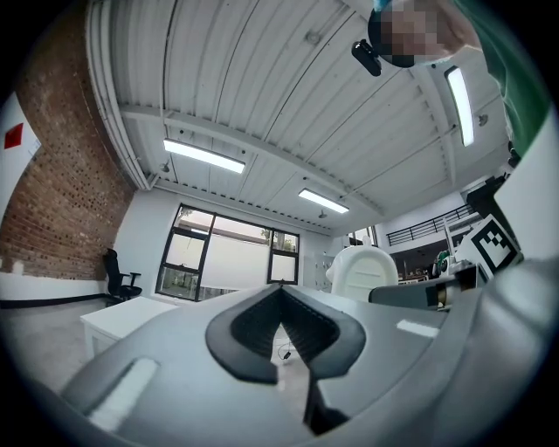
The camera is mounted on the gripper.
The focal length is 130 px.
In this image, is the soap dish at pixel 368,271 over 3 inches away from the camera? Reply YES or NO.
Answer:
YES.
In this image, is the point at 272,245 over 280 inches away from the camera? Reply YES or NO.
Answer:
NO.
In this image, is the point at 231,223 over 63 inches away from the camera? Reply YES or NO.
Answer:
YES.
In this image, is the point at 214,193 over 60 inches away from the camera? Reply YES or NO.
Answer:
YES.
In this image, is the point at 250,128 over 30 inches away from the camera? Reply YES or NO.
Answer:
YES.
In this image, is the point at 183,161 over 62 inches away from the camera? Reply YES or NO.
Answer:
YES.
